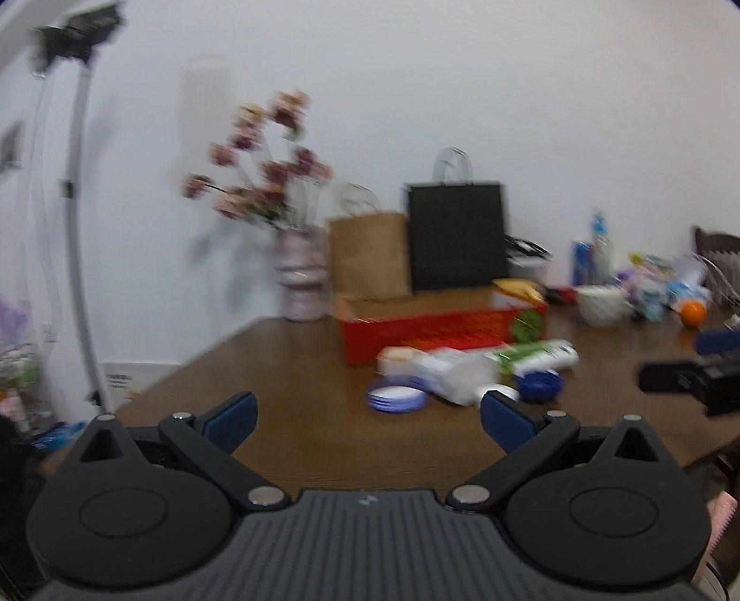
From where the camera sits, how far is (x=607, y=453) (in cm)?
6.5

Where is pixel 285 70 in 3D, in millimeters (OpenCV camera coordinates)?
(-256, -703, 879)

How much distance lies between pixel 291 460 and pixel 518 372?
0.921 feet

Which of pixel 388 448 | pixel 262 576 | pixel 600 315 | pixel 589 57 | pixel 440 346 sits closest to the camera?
pixel 262 576

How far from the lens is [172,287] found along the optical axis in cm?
100.6

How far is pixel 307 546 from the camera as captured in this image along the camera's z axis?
0.147 ft

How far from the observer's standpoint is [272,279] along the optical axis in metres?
0.984

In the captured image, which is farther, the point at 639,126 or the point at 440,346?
the point at 639,126

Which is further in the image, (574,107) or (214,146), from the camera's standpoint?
(574,107)

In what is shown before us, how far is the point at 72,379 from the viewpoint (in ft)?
3.587

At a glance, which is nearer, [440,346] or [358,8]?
[440,346]

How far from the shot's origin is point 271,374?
0.496m

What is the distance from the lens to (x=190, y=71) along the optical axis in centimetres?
88.8

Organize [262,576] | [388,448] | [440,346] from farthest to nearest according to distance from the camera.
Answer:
1. [440,346]
2. [388,448]
3. [262,576]

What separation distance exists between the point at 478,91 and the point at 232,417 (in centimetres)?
105.5

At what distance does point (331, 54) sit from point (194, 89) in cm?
46.6

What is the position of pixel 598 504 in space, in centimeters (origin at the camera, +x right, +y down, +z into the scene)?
(4.3, 3.8, 4.8)

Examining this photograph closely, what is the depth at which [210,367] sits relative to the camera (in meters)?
0.539

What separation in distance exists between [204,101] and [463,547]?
1.227 meters

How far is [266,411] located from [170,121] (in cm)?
106.1

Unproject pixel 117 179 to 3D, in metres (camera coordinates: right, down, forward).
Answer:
(-0.899, -0.438, 0.959)

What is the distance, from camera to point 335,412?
365 mm
